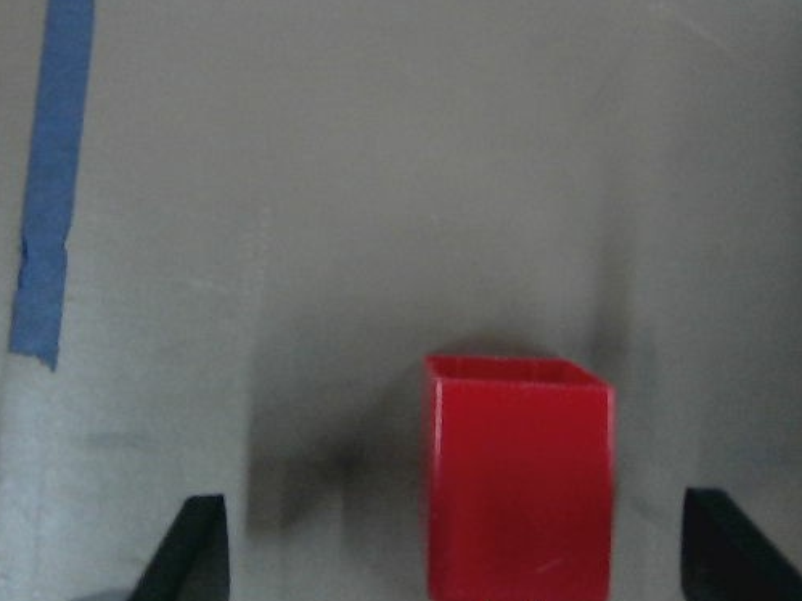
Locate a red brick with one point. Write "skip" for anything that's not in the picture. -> (523, 495)
